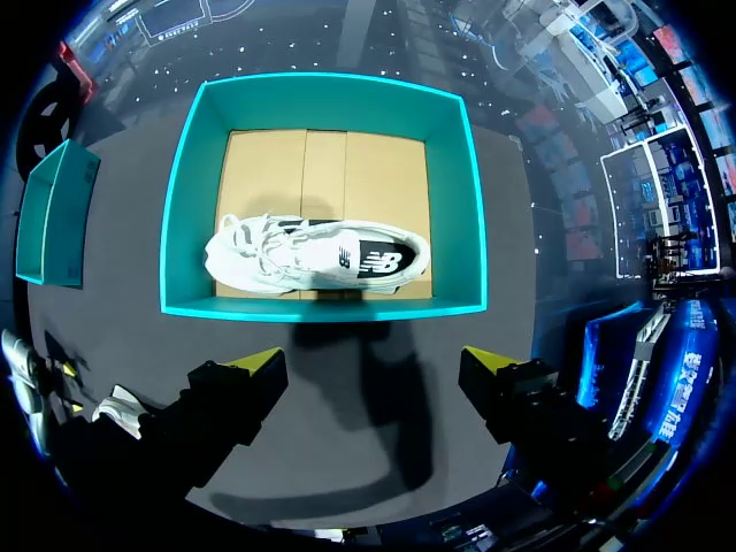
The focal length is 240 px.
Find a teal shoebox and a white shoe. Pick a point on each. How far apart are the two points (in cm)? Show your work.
Teal shoebox: pixel (322, 82), depth ≈ 24.8 cm
White shoe: pixel (316, 259), depth ≈ 26.7 cm
Difference across the image ≈ 23.3 cm
Depth difference = 26.7 - 24.8 = 1.9 cm
Total distance = √(difference across the image² + depth difference²) = √(23.3² + 1.9²) = 23.4 cm
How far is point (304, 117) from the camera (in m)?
0.327
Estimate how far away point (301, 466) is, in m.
0.331
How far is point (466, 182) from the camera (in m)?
0.291
